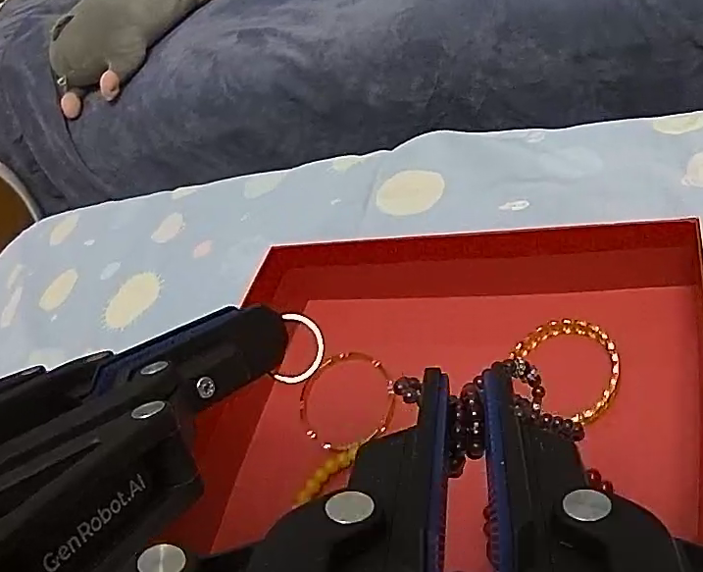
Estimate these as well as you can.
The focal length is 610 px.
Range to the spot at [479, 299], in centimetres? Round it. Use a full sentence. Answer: In this image, the depth of the spot at [479, 299] is roughly 33cm.
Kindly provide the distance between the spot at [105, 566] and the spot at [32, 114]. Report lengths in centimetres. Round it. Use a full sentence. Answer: Going straight from the spot at [105, 566] to the spot at [32, 114] covers 132cm.
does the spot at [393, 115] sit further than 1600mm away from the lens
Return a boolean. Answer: false
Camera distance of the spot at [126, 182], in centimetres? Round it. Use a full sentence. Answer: The range from the camera to the spot at [126, 182] is 114cm.
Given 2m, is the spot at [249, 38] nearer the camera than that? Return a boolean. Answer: true
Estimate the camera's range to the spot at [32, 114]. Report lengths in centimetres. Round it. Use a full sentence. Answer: From the lens, the spot at [32, 114] is about 116cm away.
